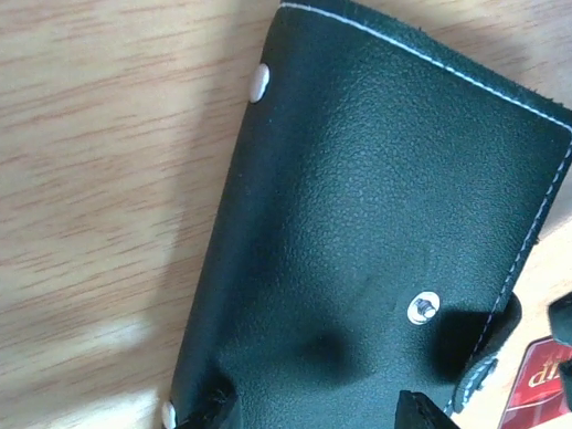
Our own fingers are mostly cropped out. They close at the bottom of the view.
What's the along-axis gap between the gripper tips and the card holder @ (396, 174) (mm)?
approx. 13mm
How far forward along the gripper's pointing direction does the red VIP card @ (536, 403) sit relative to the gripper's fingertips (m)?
approx. 0.080m
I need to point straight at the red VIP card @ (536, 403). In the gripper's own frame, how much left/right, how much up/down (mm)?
100mm right / 73mm down
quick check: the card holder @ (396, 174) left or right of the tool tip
right
